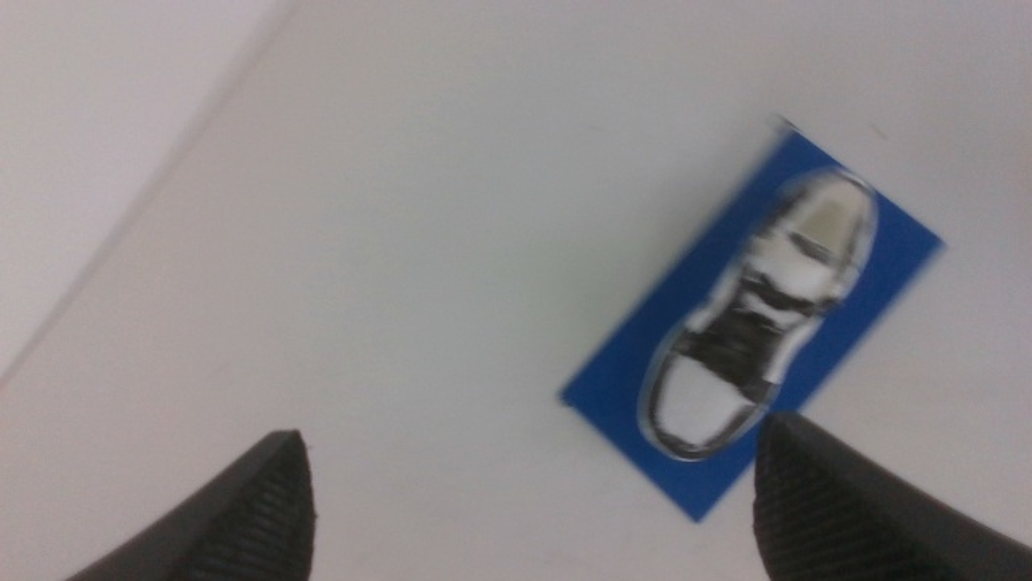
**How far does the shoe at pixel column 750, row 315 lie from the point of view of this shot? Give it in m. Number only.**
0.334

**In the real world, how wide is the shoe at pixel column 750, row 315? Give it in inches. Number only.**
1.9

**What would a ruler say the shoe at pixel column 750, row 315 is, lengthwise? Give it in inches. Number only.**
6.1

